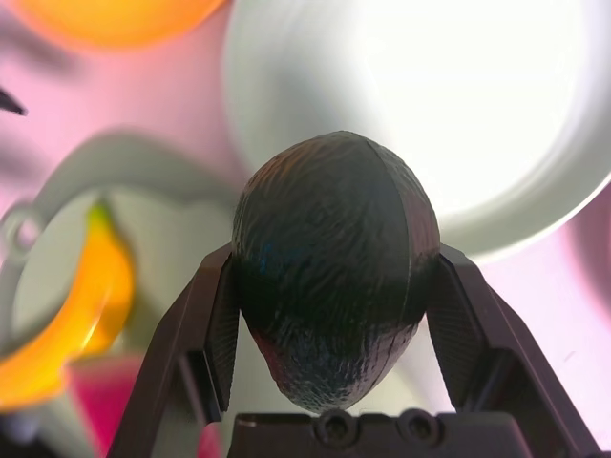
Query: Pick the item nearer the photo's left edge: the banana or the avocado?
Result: the banana
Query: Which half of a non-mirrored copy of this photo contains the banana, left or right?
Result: left
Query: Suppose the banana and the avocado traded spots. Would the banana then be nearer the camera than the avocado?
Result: yes
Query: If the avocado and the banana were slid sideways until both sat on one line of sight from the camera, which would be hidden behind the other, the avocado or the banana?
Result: the banana
